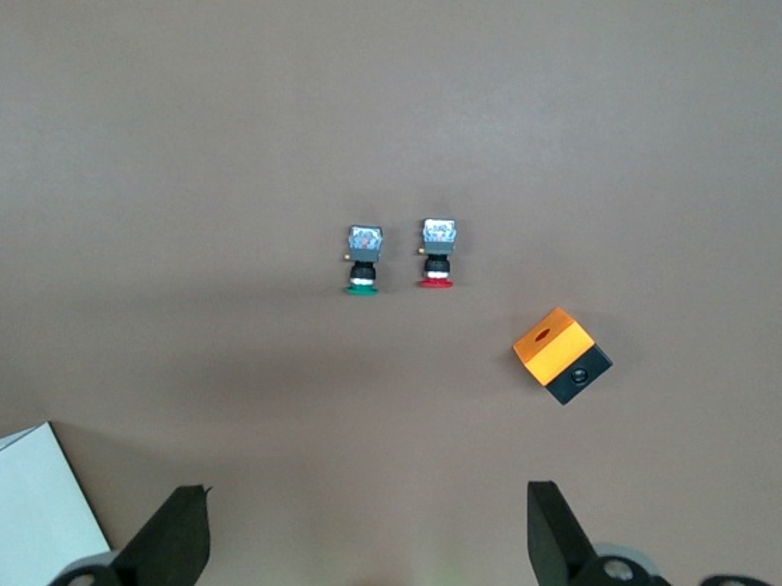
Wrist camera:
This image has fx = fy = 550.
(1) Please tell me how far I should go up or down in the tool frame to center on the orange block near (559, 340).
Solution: down: 37 millimeters
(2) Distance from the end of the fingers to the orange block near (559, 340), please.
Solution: 448 millimeters
